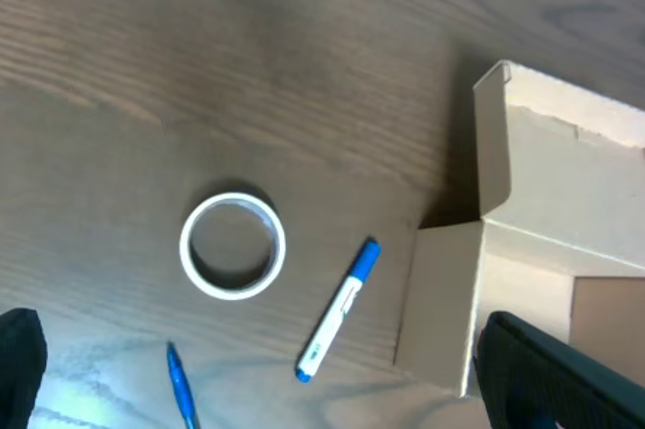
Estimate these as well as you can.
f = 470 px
**distance from fingertips to the white tape roll? Measure in cm. Return JSON.**
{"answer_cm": 32.2}

**Quick one: fingertip distance to the blue pen seen at (316, 350)? Measure in cm. Return JSON.**
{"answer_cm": 34.8}

